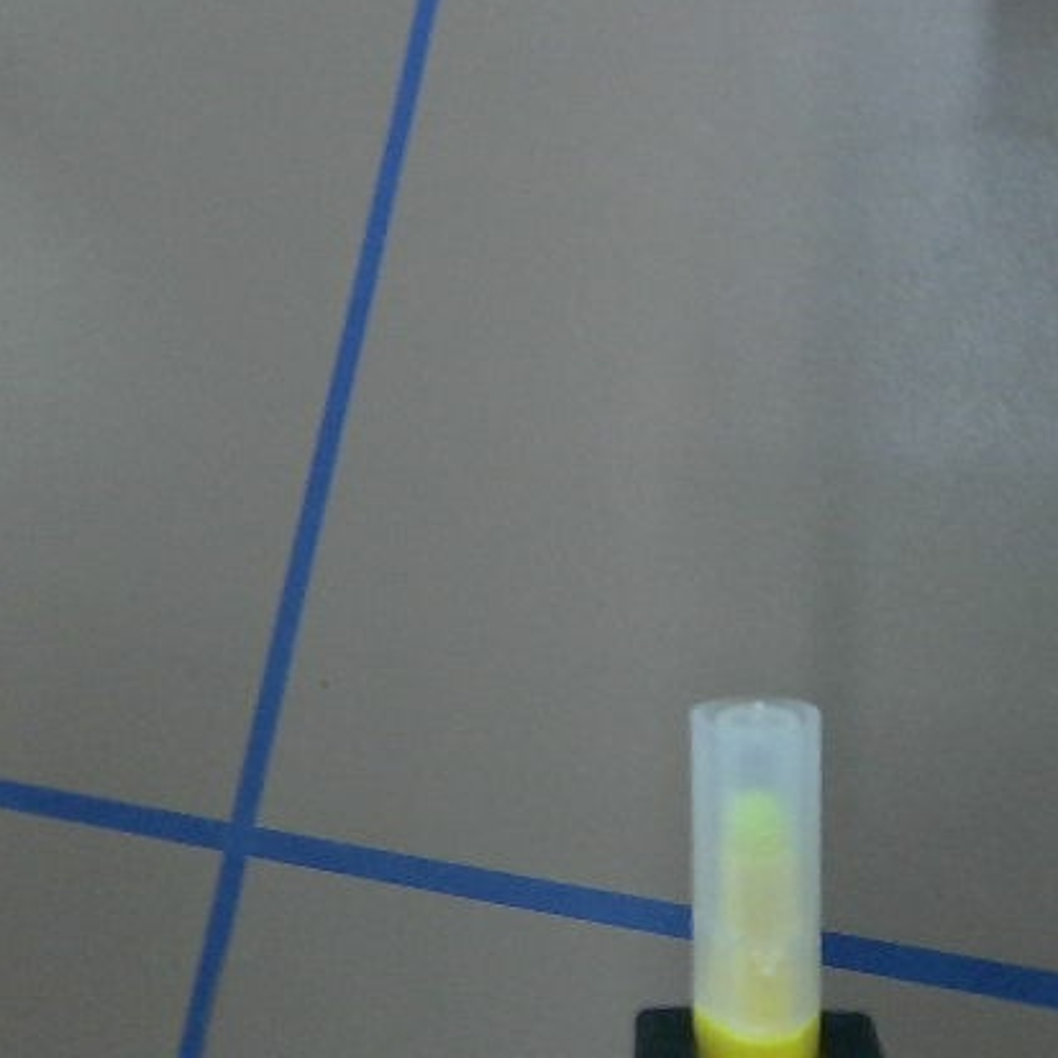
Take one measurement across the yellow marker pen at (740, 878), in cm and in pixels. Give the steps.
Actual size ≈ 1.6 cm
Edge pixels: (695, 878), (818, 878)
Apparent size = 818 - 695 = 123 px
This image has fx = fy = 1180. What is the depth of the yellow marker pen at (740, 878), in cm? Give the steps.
Depth = focal length × actual size / apparent size = 1180 × 1.6 / 123 = 15.3 cm
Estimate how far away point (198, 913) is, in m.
0.414
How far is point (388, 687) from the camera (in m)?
0.424
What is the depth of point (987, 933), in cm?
35.8
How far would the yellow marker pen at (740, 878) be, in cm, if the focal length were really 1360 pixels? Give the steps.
Depth = focal length × actual size / apparent size = 1360 × 1.6 / 123 = 17.7 cm
